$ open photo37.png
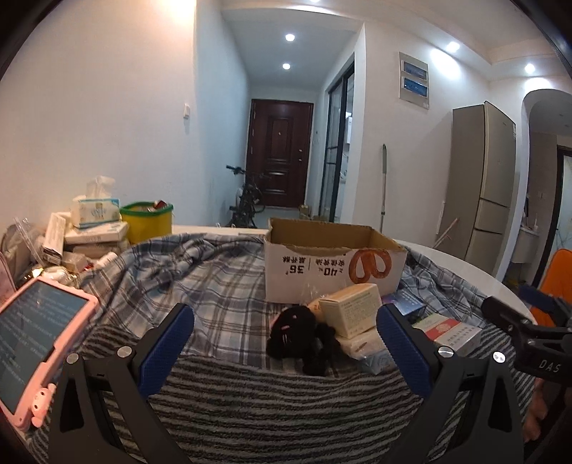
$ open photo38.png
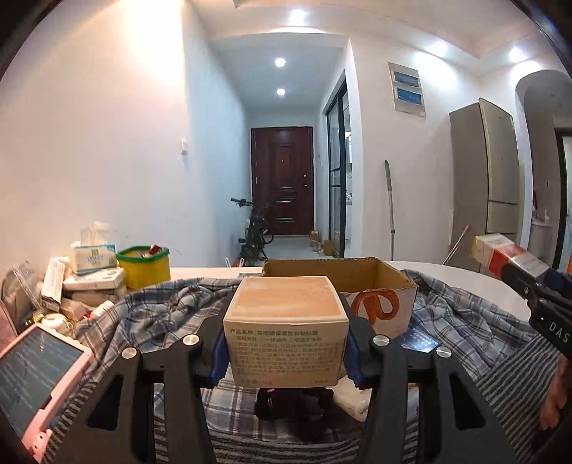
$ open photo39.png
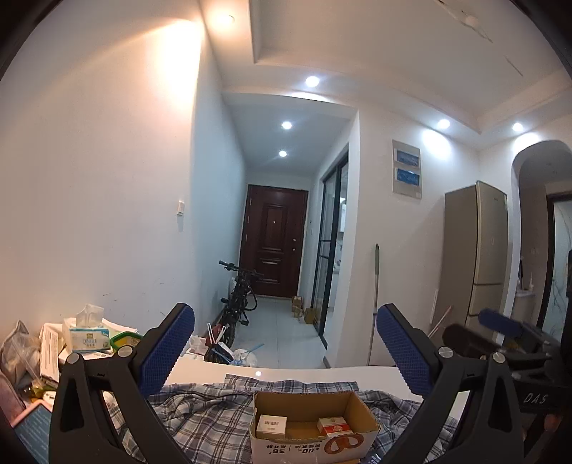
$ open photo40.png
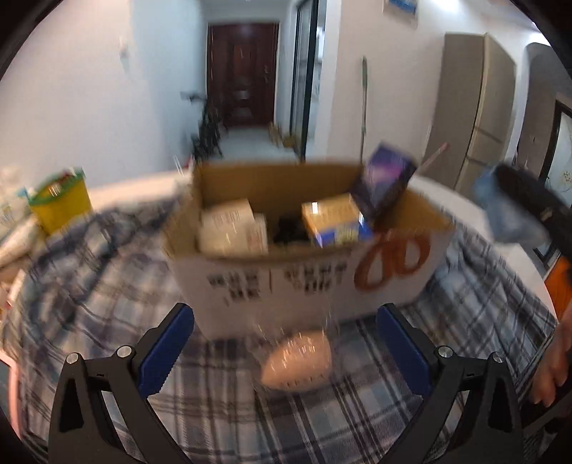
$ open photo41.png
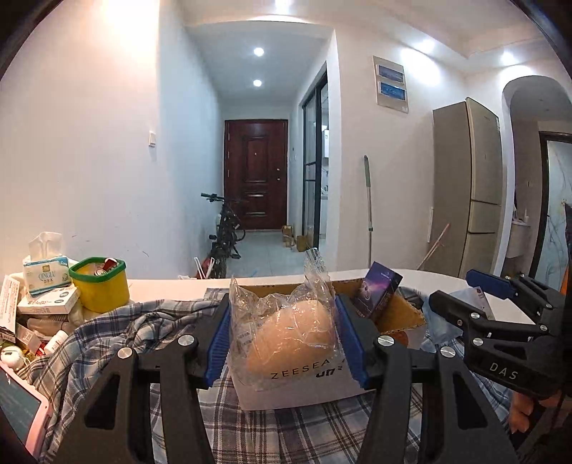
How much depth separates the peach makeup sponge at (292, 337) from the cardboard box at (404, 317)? 0.4 ft
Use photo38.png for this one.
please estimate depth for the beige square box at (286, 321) 0.3 ft
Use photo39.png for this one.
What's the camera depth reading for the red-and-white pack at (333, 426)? 1.0 ft
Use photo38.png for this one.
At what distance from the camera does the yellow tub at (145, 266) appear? 1.4 ft
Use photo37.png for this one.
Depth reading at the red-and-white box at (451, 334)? 0.6 ft
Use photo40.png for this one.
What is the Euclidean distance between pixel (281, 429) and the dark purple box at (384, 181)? 0.8 ft
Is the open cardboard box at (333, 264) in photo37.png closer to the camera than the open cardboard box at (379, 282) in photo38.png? Yes
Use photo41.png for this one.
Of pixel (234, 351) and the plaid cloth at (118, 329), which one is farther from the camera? The plaid cloth at (118, 329)
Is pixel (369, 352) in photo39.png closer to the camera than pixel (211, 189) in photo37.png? Yes
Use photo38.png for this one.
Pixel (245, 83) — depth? 8.0 ft
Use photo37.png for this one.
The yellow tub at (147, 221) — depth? 1.4 ft
